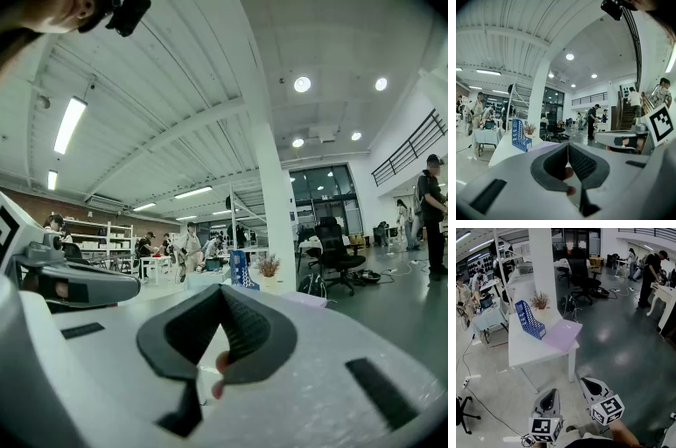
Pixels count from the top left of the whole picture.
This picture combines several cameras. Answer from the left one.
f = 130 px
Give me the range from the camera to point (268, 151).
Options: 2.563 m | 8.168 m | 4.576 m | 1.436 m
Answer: 1.436 m
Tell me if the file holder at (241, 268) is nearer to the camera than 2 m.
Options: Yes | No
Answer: Yes
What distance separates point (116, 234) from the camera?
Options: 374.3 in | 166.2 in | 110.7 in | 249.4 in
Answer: 166.2 in
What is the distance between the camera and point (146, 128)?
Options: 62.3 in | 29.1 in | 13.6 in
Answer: 62.3 in
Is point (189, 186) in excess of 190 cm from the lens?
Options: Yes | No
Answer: Yes
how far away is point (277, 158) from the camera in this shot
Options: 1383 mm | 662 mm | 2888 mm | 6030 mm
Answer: 1383 mm
